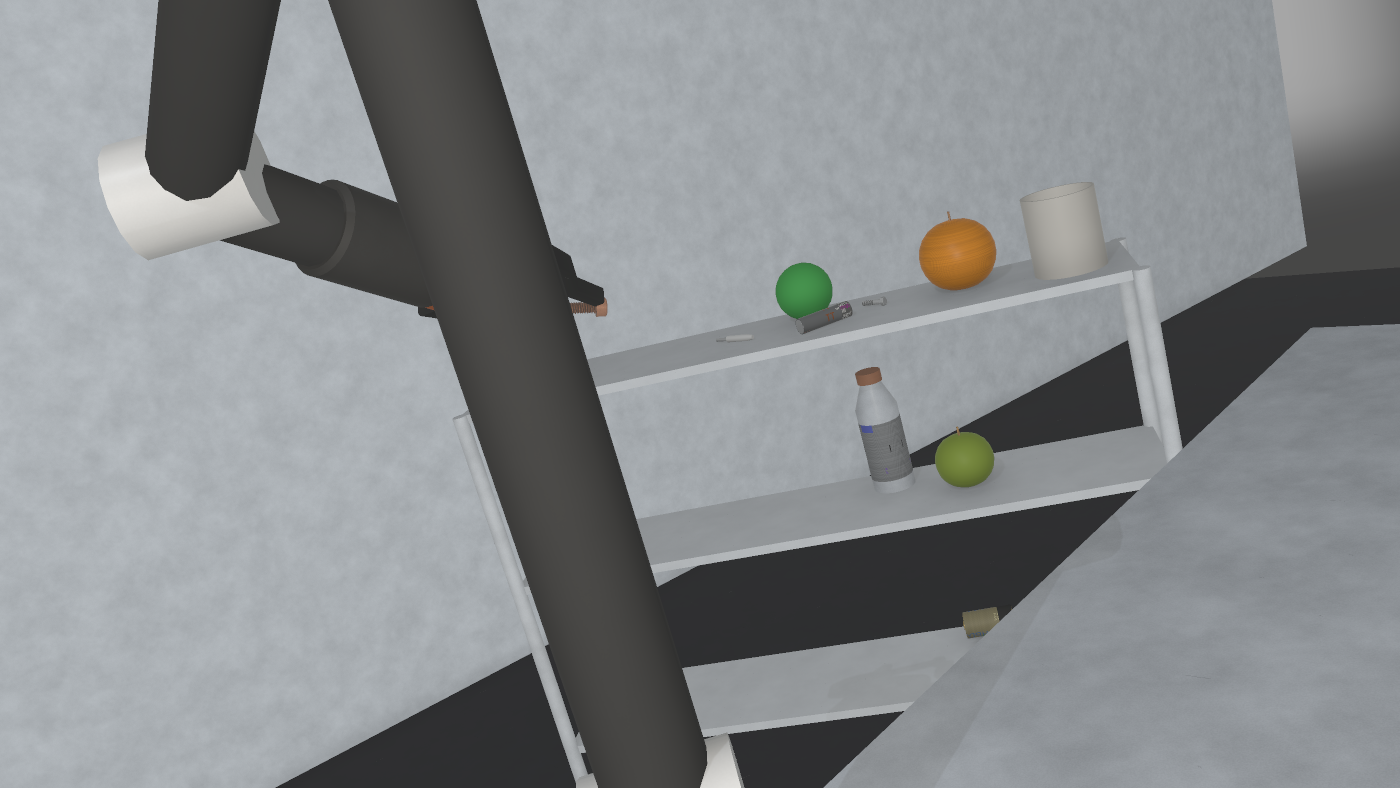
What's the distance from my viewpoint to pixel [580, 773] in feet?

4.9 feet

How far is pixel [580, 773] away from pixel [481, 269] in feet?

4.1 feet

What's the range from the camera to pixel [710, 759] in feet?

1.4 feet

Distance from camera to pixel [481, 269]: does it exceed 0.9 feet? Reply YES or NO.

YES

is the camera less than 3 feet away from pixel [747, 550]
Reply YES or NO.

NO

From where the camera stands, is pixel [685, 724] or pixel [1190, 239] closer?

pixel [685, 724]

